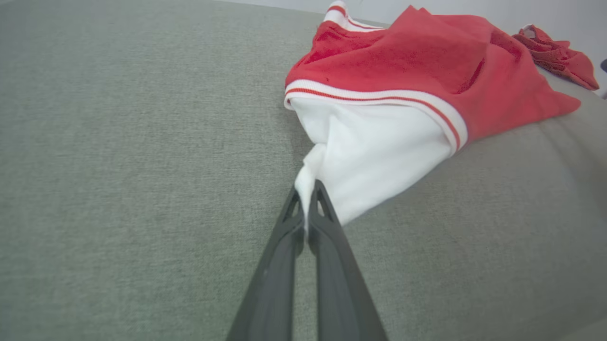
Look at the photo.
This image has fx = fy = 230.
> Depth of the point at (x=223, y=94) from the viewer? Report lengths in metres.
About 0.181 m from the camera.
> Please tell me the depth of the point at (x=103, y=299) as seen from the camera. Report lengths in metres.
That's 0.103 m.
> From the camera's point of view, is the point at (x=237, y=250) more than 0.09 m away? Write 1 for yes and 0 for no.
1
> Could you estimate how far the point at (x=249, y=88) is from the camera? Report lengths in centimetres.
Maybe 19.0 cm.
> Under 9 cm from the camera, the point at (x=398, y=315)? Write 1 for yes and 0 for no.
0
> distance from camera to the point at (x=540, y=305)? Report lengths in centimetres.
The camera is 14.8 cm from the point at (x=540, y=305).
